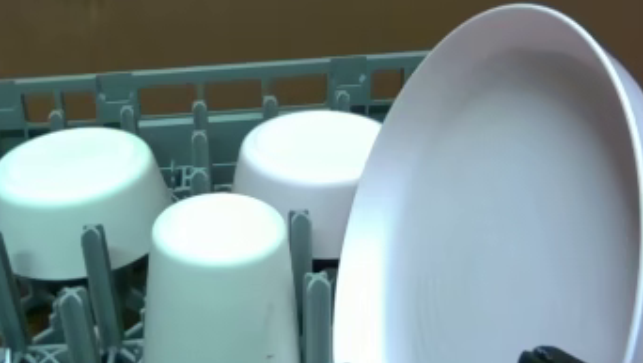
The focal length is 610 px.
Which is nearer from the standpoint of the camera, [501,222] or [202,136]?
[501,222]

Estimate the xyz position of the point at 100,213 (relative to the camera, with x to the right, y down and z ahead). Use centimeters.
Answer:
(-12.2, 1.8, 32.3)

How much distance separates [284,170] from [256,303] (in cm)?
12.5

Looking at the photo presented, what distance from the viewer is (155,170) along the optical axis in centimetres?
36.2

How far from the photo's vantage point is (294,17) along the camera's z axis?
0.575 meters

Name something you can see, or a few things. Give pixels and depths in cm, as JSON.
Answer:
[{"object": "plate", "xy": [514, 232], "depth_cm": 23.7}]

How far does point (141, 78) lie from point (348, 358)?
28.8cm

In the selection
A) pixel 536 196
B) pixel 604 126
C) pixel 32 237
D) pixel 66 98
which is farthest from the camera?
pixel 66 98

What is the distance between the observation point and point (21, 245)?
0.318 m

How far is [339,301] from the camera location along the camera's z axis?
296 millimetres

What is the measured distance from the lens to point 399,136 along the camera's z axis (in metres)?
0.295

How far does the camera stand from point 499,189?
24.7cm

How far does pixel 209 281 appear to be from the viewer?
23.1 centimetres

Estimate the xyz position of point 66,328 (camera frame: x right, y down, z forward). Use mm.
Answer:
(-106, 62, 245)

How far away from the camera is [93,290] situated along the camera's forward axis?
12.17 inches

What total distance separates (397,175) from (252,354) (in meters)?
0.111

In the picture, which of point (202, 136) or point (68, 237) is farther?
point (202, 136)

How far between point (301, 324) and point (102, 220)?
13.2cm
